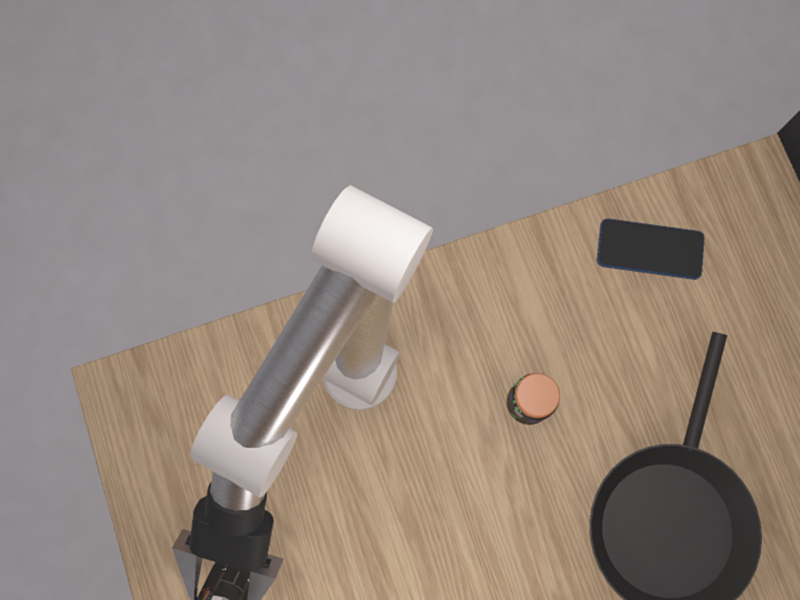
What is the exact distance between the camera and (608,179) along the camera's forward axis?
2305 millimetres

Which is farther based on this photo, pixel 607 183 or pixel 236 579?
pixel 607 183

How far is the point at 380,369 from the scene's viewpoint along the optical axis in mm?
1240

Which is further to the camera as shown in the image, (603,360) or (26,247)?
(26,247)

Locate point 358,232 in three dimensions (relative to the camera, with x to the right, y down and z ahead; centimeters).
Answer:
(-3.9, -6.3, 87.1)

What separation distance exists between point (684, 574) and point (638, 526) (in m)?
0.090

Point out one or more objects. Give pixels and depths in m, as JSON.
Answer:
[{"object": "jar", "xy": [533, 398], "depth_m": 1.284}]

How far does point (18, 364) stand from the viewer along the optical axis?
2.199m

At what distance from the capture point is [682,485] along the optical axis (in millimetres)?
1351

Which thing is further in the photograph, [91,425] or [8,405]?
[8,405]

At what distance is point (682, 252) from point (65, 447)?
4.816 ft

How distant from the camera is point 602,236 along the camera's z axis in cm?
142.8

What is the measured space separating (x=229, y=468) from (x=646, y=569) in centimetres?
64.5

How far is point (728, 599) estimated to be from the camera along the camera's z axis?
1282 millimetres

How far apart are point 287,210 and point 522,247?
0.979m

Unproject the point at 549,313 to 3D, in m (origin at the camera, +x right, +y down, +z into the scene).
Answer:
(0.226, 0.020, 1.410)

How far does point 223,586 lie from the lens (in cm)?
119.3

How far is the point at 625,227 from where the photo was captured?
1.432m
